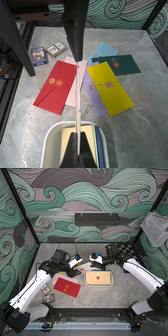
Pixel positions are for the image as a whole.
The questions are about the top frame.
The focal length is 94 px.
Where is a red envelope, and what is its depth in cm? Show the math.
Pixel: (56, 87)
Edges: (46, 110), (65, 62)
Size in pixels = √((65 - 46)² + (110 - 62)²) = 52 px
Real size ≈ 21.6 cm
Distance from the camera = focal length · real size / size in pixels = 94 · 21.6 / 52 = 39.0 cm
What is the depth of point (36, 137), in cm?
30.6
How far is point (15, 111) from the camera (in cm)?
33.9
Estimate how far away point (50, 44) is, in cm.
50.0
